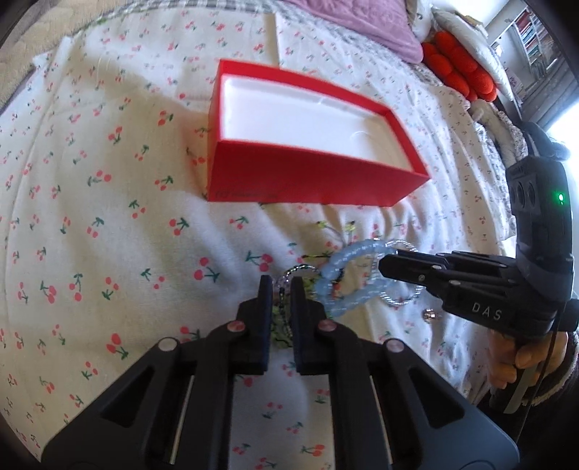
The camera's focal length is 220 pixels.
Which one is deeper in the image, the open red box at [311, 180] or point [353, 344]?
open red box at [311, 180]

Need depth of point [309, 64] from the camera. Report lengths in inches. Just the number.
9.7

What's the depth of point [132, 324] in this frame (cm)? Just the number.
9.7

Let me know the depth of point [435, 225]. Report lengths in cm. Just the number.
21.9

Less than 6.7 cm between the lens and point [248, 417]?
No.

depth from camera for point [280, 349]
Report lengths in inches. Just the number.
4.9

